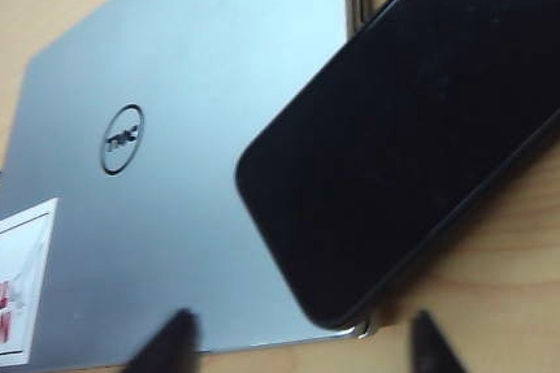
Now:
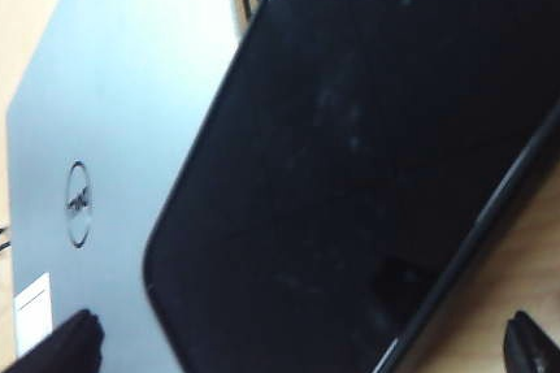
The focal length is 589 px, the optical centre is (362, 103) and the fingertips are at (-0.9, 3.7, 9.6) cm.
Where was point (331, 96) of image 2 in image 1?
[428, 68]
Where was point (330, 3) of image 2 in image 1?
[442, 14]
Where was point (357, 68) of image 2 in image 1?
[454, 54]
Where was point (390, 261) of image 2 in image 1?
[454, 167]
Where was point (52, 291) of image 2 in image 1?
[57, 215]
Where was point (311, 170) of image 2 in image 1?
[404, 110]
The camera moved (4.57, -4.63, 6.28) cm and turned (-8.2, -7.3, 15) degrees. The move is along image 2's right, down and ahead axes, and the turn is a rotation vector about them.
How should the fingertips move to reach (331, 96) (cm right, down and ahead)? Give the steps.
In image 1: (428, 68)
Lens distortion: small
Without the rotation = (428, 68) rotated by (8.2, 7.3, -15) degrees = (484, -46)
Disparity in x = 484 - 331 = 153 px
Pixels from centre = 484 - 362 = 122 px
Depth = (focal length × move right - pixels from centre × move ahead) / disparity = (589 × 4.57 - 122 × 6.28) / 153 = (2691.73 - 766.16) / 153 = 1925.57 / 153 = 12.6 cm
Right of the camera = (x - centre x) × depth / focal length = (331 - 362) × 12.6 / 589 = -0.7 cm
Down from the camera = (y - centre y) × depth / focal length = (96 - 103) × 12.6 / 589 = -0.1 cm
From the fingertips = (right, down, depth) - fingertips = (-0.7, -0.1, 12.6) - (-0.9, 3.7, 9.6) = (0.2, -3.8, 3.0) cm
Would the fingertips close on that exact spot? no
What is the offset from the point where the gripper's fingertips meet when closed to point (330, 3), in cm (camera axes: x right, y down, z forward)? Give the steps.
In image 1: (442, 14)
Lens distortion: small
Without the rotation = (442, 14) rotated by (8.2, 7.3, -15) degrees = (485, -106)
Disparity in x = 485 - 330 = 155 px
Pixels from centre = 485 - 362 = 123 px
Depth = (focal length × move right - pixels from centre × move ahead) / disparity = (589 × 4.57 - 123 × 6.28) / 155 = (2691.73 - 772.44) / 155 = 1919.29 / 155 = 12.4 cm
Right of the camera = (x - centre x) × depth / focal length = (330 - 362) × 12.4 / 589 = -0.7 cm
Down from the camera = (y - centre y) × depth / focal length = (3 - 103) × 12.4 / 589 = -2.1 cm
From the fingertips = (right, down, depth) - fingertips = (-0.7, -2.1, 12.4) - (-0.9, 3.7, 9.6) = (0.2, -5.8, 2.8) cm
Would the fingertips close on that exact spot? no
